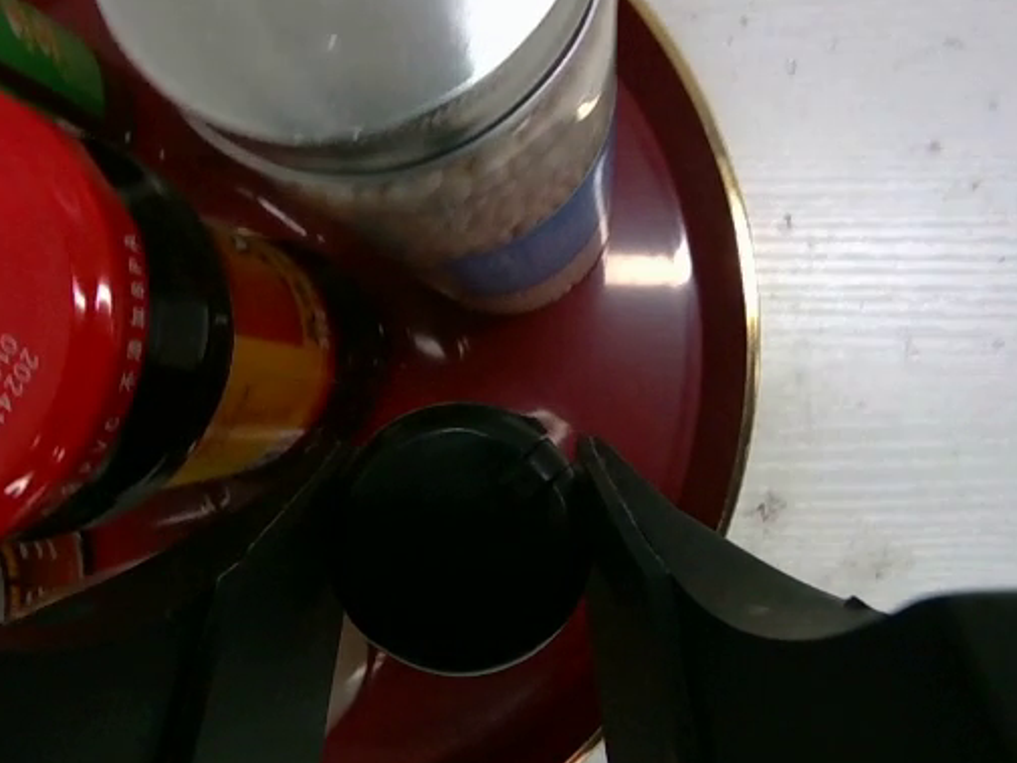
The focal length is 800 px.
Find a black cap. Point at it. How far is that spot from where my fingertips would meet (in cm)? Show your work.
Where the fingertips would meet: at (465, 459), depth ≈ 14.9 cm
Black cap: at (459, 552), depth ≈ 12.4 cm
Forward = object depth - fingertip depth = 12.4 - 14.9 = -2.5 cm
Right of the fingertips ≈ 0.0 cm
Down from the fingertips ≈ 1.1 cm
Distance = sqrt(forward^2 + right^2 + down^2) = sqrt((-2.5)^2 + 0.0^2 + 1.1^2) = 2.7 cm
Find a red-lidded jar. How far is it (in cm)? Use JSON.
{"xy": [69, 348], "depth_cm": 9.9}
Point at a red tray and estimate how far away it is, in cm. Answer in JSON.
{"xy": [642, 360], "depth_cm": 22.1}
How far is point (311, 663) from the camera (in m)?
0.114
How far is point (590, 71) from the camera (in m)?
0.097
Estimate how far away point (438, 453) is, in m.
0.125
